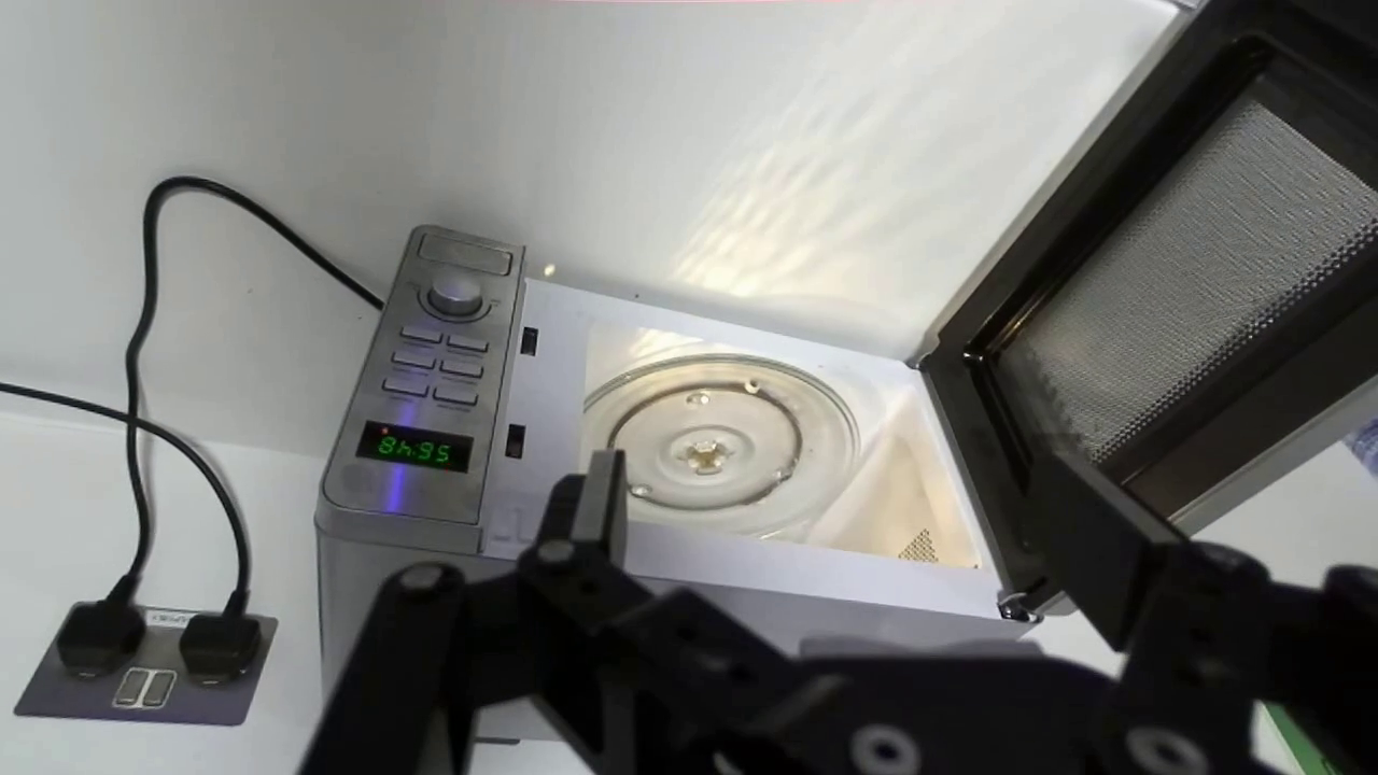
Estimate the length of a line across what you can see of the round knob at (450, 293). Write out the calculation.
Physical size: about 3.3 cm
Edges: (430, 285), (481, 306)
Apparent size = sqrt((481 - 430)^2 + (306 - 285)^2) = 55 px
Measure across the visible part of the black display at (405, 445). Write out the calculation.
Physical size: about 5.5 cm
Edges: (360, 438), (470, 455)
Apparent size = sqrt((470 - 360)^2 + (455 - 438)^2) = 111 px
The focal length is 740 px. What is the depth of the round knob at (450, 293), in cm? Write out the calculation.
Depth = focal length * physical size / apparent size = 740 * 3.3 / 55 = 44.4 cm
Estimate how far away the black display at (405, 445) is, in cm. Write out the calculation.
Depth = focal length * physical size / apparent size = 740 * 5.5 / 111 = 36.7 cm
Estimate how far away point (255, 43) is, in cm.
43.3
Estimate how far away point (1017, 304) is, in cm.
54.3
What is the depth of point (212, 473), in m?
0.651
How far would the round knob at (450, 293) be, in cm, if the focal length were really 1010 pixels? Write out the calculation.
Depth = focal length * physical size / apparent size = 1010 * 3.3 / 55 = 60.6 cm
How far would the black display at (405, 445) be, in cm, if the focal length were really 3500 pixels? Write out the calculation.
Depth = focal length * physical size / apparent size = 3500 * 5.5 / 111 = 173.4 cm
